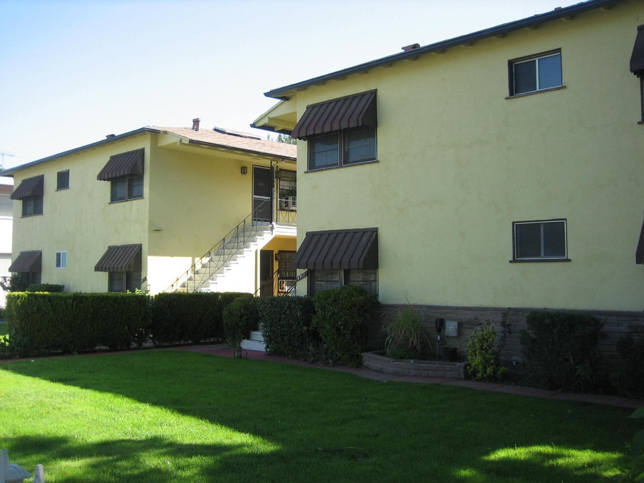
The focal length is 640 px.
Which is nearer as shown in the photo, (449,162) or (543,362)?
(543,362)

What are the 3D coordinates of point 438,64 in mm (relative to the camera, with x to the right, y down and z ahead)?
(2378, -3625, 12977)

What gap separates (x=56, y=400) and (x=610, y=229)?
29.4ft

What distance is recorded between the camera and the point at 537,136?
37.5 ft

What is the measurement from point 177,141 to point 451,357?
11692mm

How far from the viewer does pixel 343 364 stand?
1308 centimetres

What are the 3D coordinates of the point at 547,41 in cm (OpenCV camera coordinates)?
(402, -358, 1136)

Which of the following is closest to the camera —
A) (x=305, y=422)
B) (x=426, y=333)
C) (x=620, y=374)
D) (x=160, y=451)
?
(x=160, y=451)

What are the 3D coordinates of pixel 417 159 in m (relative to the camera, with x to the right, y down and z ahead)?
(1.99, -1.70, 13.21)

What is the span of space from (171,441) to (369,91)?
31.1 ft

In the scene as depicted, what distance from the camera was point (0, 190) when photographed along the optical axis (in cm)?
3250

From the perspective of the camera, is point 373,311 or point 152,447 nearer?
point 152,447

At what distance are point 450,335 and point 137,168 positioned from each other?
488 inches

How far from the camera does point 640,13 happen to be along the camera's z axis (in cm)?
1027

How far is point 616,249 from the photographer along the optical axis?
10297mm

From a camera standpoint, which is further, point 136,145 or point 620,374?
point 136,145

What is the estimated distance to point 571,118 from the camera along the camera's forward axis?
36.0ft

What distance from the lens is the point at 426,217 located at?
1299 cm

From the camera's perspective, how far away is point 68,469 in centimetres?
595

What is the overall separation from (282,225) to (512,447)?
660 inches

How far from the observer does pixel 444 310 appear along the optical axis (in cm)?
1250

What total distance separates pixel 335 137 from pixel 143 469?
10.2m

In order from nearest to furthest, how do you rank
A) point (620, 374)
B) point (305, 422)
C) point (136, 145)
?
point (305, 422)
point (620, 374)
point (136, 145)
